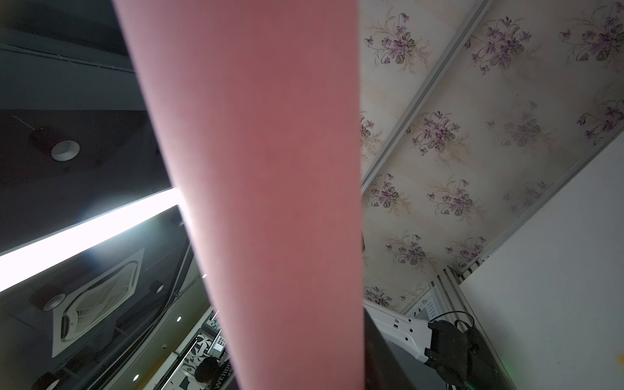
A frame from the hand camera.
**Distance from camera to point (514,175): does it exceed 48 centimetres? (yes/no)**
Yes

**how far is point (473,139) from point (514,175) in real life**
About 14.8 centimetres

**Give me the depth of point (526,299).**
About 46.2 centimetres

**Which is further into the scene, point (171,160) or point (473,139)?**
Point (473,139)

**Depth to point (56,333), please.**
About 209.5 centimetres

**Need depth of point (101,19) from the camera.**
About 190.9 centimetres

